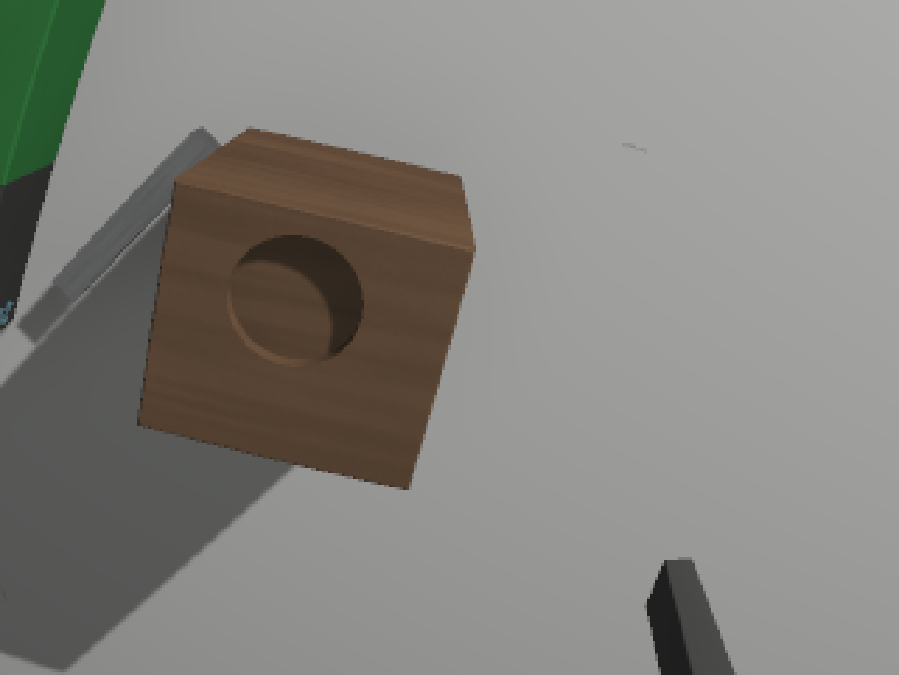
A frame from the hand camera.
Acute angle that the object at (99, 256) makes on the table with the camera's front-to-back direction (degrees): 51
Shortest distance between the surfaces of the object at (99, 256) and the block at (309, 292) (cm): 0.6
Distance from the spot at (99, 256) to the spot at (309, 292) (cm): 9.4
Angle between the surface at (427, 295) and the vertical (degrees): 90
